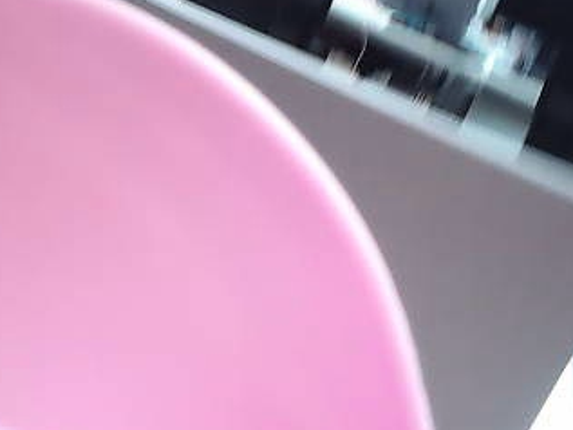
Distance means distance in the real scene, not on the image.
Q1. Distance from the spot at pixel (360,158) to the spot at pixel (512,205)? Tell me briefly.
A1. roughly 8.5 centimeters

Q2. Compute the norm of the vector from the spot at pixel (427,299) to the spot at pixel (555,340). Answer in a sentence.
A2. I'd say 7.7 centimeters.

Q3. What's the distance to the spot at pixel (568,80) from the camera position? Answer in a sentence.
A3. The depth is 267.1 centimeters.

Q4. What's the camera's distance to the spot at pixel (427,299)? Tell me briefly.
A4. About 46.0 centimeters from the camera.

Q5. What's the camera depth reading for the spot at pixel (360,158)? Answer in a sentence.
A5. It's about 44.1 centimeters away.

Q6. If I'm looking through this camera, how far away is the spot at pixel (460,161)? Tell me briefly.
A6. About 42.7 centimeters from the camera.

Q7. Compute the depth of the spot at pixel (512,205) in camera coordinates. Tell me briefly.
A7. 42.8 centimeters from the camera.

